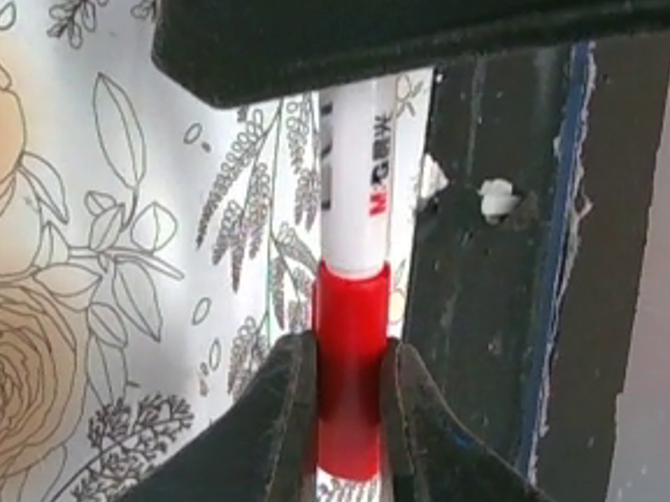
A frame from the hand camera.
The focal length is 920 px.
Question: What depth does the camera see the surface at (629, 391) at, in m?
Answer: 0.323 m

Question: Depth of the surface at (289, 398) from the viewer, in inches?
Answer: 4.7 in

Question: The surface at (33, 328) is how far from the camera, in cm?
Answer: 15.5 cm

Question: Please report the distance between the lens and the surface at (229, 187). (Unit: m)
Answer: 0.179 m

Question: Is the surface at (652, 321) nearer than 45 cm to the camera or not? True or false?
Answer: true

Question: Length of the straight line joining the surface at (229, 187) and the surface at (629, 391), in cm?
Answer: 20.1 cm

